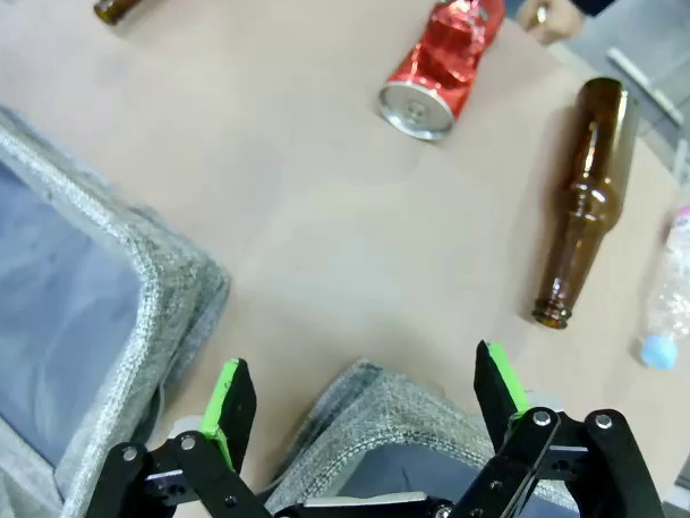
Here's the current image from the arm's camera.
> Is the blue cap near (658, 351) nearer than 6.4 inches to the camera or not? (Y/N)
N
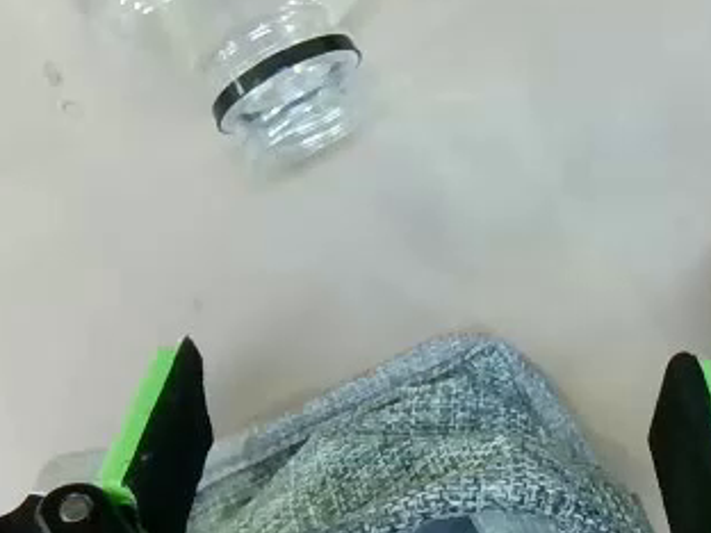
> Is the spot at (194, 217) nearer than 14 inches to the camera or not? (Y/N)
Y
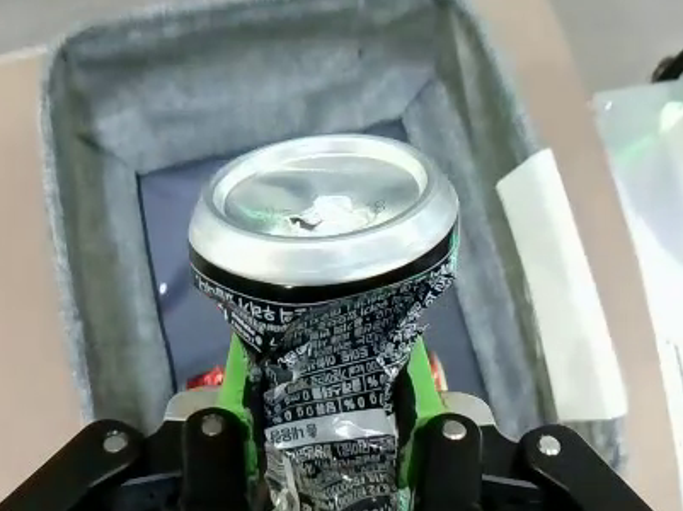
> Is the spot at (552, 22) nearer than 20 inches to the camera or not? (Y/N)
Y
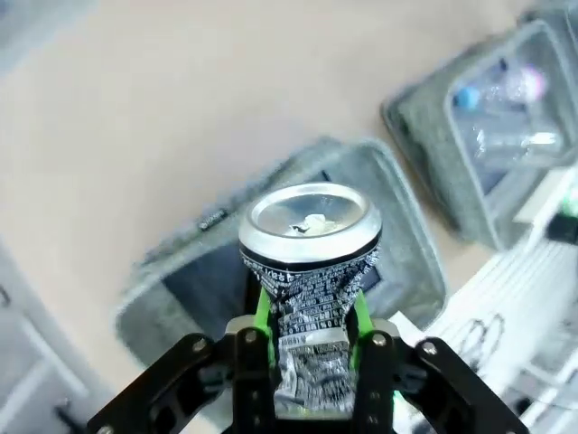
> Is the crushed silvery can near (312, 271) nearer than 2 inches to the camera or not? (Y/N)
N
